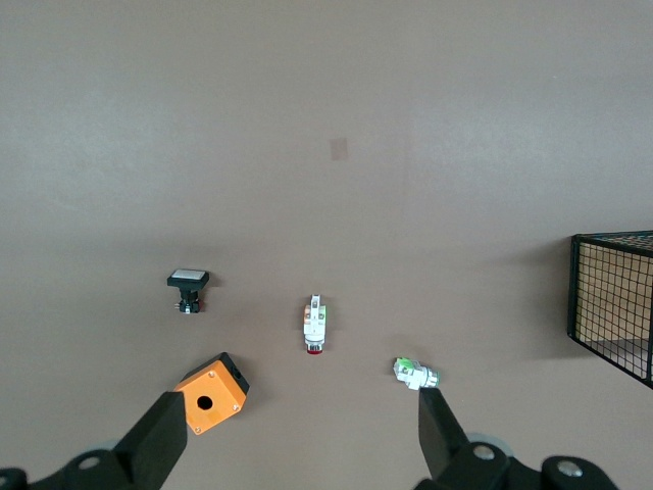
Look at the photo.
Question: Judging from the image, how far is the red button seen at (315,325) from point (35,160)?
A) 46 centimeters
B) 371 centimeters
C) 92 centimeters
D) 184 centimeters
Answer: A) 46 centimeters

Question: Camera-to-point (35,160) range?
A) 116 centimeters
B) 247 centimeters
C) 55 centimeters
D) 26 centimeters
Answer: C) 55 centimeters

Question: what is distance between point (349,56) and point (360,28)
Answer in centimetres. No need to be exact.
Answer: 4 centimeters

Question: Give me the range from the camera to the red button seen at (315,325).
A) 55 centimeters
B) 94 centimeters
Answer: A) 55 centimeters

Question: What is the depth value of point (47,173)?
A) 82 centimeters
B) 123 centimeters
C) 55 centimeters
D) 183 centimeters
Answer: C) 55 centimeters

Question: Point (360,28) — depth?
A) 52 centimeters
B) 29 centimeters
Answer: A) 52 centimeters

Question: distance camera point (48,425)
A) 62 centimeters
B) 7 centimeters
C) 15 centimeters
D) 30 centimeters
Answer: A) 62 centimeters

